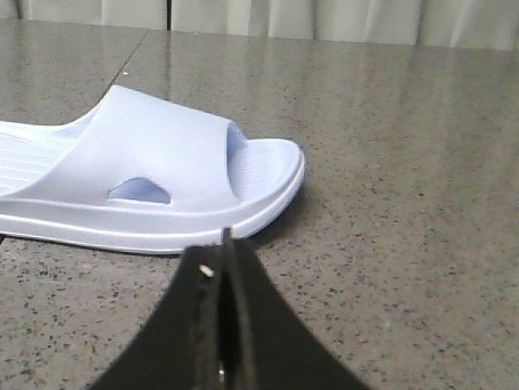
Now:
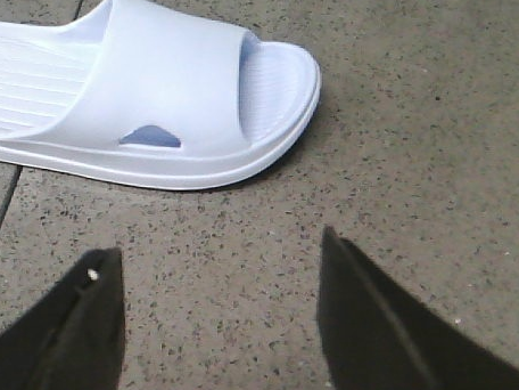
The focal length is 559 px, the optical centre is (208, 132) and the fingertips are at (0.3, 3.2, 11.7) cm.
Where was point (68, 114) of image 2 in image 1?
[58, 164]
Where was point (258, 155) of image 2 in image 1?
[249, 214]
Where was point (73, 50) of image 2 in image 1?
[67, 145]
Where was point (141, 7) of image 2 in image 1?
[135, 96]
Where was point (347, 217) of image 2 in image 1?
[346, 278]
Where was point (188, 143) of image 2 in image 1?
[178, 197]
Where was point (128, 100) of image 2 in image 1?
[118, 154]
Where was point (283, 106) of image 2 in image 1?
[272, 178]
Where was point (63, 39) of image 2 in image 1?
[59, 136]
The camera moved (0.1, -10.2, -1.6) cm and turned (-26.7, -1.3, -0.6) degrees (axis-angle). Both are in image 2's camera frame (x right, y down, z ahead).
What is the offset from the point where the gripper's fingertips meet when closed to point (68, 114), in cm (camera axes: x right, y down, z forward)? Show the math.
Same point in image 1: (58, 164)
Lens distortion: small
Corrected for the turn = (58, 164) rotated by (26.7, 1.3, 0.6) degrees = (60, -111)
Shift in y = -111 - 114 = -225 px
Pixels from centre = -111 - 132 = -243 px
Depth = (focal length · move down - pixels from centre · move ahead) / shift = (559 · (-10.2) - (-243) · (-1.6)) / (-225) = (-5701.8 - 388.8) / (-225) = -6090.6 / (-225) = 27.1 cm
Right of the camera = (x - centre x) · depth / focal length = (68 - 208) · 27.1 / 559 = -6.8 cm
Down from the camera = (y - centre y) · depth / focal length = (114 - 132) · 27.1 / 559 = -0.9 cm
From the fingertips = (right, down, depth) - fingertips = (-6.8, -0.9, 27.1) - (0.3, 3.2, 11.7) = (-7.1, -4.1, 15.4) cm
Between the fingers? no
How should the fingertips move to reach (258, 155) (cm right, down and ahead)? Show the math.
Same point in image 1: (249, 214)
Lens distortion: small
Corrected for the turn = (249, 214) rotated by (26.7, 1.3, 0.6) degrees = (265, -53)
Shift in y = -53 - 155 = -208 px
Pixels from centre = -53 - 132 = -185 px
Depth = (focal length · move down - pixels from centre · move ahead) / shift = (559 · (-10.2) - (-185) · (-1.6)) / (-208) = (-5701.8 - 296) / (-208) = -5997.8 / (-208) = 28.8 cm
Right of the camera = (x - centre x) · depth / focal length = (258 - 208) · 28.8 / 559 = 2.6 cm
Down from the camera = (y - centre y) · depth / focal length = (155 - 132) · 28.8 / 559 = 1.2 cm
From the fingertips = (right, down, depth) - fingertips = (2.6, 1.2, 28.8) - (0.3, 3.2, 11.7) = (2.3, -2.0, 17.1) cm
Between the fingers? no
